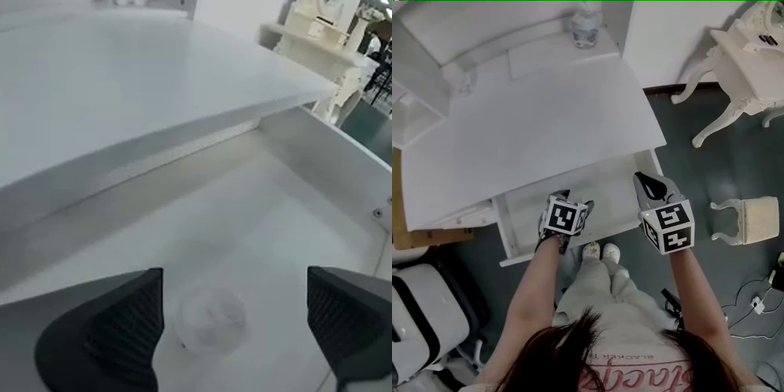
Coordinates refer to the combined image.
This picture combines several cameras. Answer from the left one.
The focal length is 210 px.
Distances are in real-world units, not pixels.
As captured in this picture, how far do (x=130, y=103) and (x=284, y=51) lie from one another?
38.91 inches

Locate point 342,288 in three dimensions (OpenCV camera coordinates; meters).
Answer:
(0.047, 0.032, 0.057)

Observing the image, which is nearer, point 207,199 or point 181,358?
point 181,358

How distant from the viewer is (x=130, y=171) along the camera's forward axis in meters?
0.250

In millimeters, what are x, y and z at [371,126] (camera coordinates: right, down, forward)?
(2312, -883, 2081)

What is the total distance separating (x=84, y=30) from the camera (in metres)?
0.232

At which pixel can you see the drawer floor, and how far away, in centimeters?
(272,224), 24.1 centimeters

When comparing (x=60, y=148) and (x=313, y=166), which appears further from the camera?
(x=313, y=166)

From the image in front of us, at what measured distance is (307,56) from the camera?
2.314ft

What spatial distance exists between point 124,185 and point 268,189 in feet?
0.613

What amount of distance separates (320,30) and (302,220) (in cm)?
109.5

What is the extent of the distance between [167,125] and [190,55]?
0.151m

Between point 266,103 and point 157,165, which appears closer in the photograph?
point 266,103

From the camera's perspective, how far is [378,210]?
0.240m

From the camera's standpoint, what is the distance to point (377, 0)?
261.0 cm

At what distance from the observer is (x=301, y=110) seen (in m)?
0.278

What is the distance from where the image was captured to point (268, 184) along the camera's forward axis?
0.281 meters

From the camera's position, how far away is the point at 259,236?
0.229 meters
